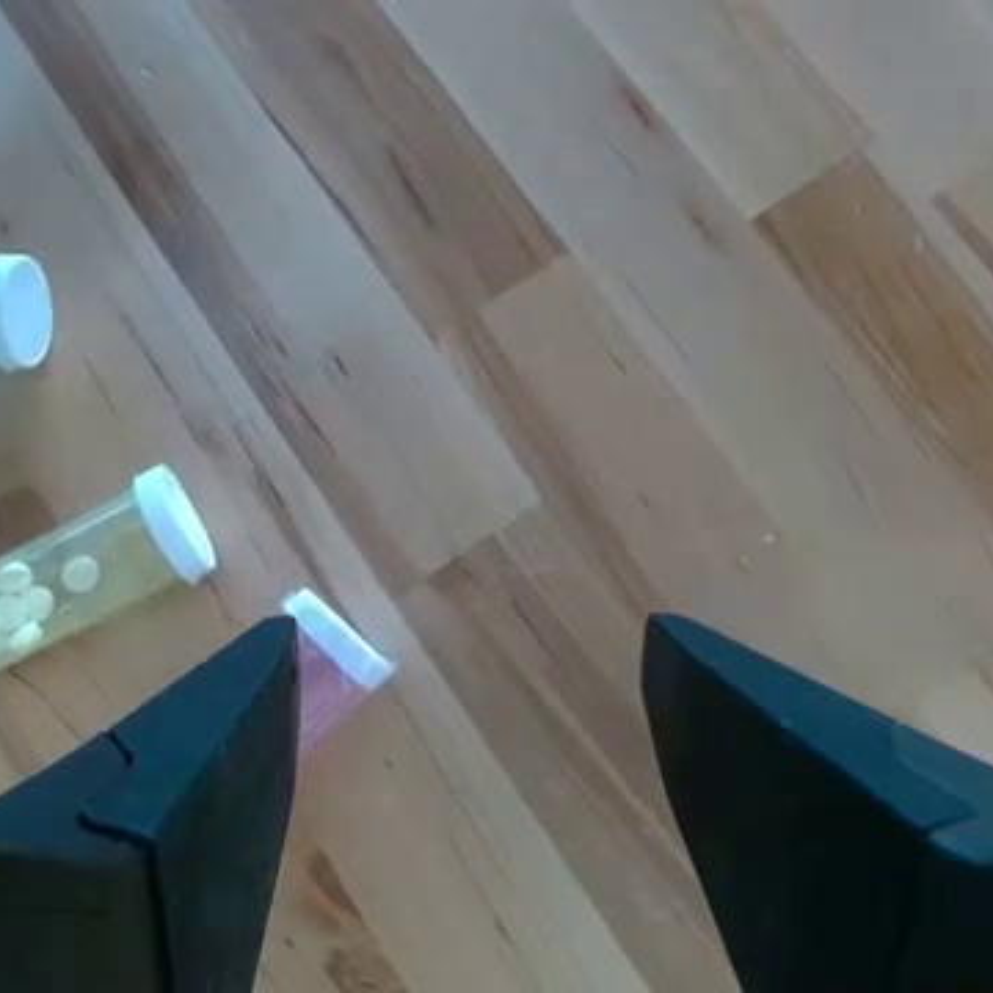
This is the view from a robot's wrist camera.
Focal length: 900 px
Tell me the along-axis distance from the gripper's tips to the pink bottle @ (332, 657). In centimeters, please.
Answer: 8.0 cm.
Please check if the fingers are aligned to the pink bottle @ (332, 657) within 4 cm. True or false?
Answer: False.
